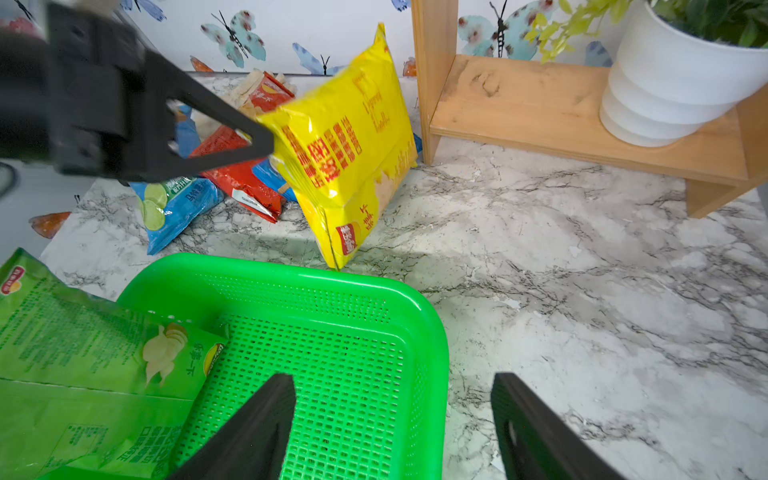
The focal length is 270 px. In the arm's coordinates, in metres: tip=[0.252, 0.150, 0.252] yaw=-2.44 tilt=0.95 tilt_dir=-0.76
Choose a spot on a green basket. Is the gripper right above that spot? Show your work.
Green basket: at (350, 332)
Where the gripper would land: (417, 390)
Offset right in the picture ≈ -0.084 m
Offset up in the picture ≈ 0.060 m
Picture right, in the arm's axes = (cos(yaw), sin(yaw)) = (cos(-2.44), sin(-2.44)) = (-0.764, -0.645)
Picture up, in the arm's axes = (-sin(yaw), cos(yaw)) = (0.645, -0.764)
Move = offset right · picture right + offset up · picture up = -0.084 · (-0.764, -0.645) + 0.060 · (0.645, -0.764) = (0.103, 0.008) m
New position = tip + move = (0.252, 0.150) + (0.103, 0.008) = (0.355, 0.158) m
Distance to move = √(0.103² + 0.008²) = 0.103 m
Lined up (within 0.02 m)? 0.103 ≥ 0.02, so no
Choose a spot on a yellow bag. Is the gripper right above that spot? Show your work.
Yellow bag: at (345, 147)
Where the gripper would land: (417, 390)
Offset right in the picture ≈ -0.046 m
Offset up in the picture ≈ 0.172 m
Picture right, in the arm's axes = (cos(yaw), sin(yaw)) = (cos(-2.44), sin(-2.44)) = (-0.764, -0.645)
Picture up, in the arm's axes = (-sin(yaw), cos(yaw)) = (0.645, -0.764)
Move = offset right · picture right + offset up · picture up = -0.046 · (-0.764, -0.645) + 0.172 · (0.645, -0.764) = (0.146, -0.102) m
New position = tip + move = (0.252, 0.150) + (0.146, -0.102) = (0.398, 0.048) m
Distance to move = √(0.146² + (-0.102)²) = 0.178 m
Lined up (within 0.02 m)? 0.178 ≥ 0.02, so no
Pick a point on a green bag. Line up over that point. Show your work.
Green bag: at (105, 371)
Where the gripper would land: (417, 390)
Offset right in the picture ≈ -0.269 m
Offset up in the picture ≈ 0.012 m
Picture right, in the arm's axes = (cos(yaw), sin(yaw)) = (cos(-2.44), sin(-2.44)) = (-0.764, -0.645)
Picture up, in the arm's axes = (-sin(yaw), cos(yaw)) = (0.645, -0.764)
Move = offset right · picture right + offset up · picture up = -0.269 · (-0.764, -0.645) + 0.012 · (0.645, -0.764) = (0.213, 0.164) m
New position = tip + move = (0.252, 0.150) + (0.213, 0.164) = (0.465, 0.314) m
Distance to move = √(0.213² + 0.164²) = 0.269 m
Lined up to begin with (within 0.02 m)? 0.269 ≥ 0.02, so no
